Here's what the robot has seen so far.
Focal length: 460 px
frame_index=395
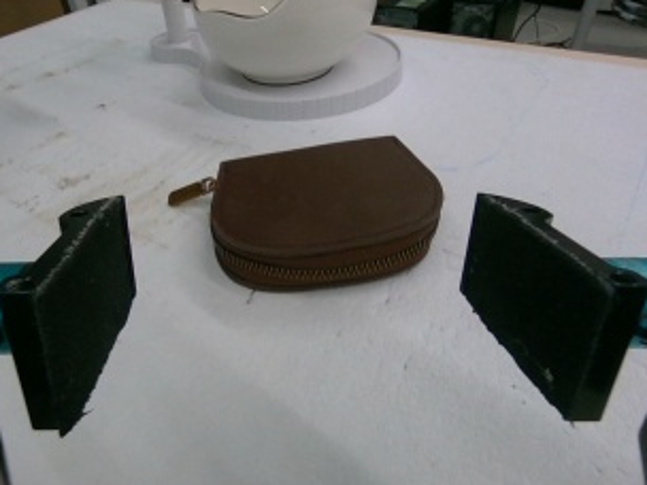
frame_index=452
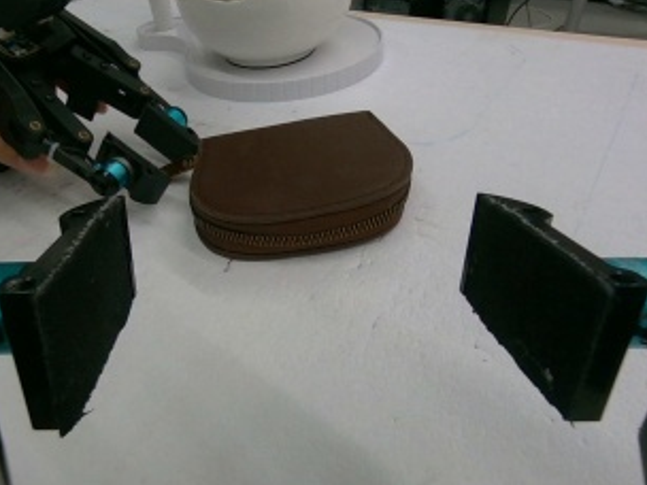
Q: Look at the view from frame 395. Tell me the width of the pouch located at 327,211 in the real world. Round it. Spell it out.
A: ten centimetres
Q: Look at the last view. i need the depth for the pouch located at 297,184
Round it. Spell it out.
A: twenty-one centimetres
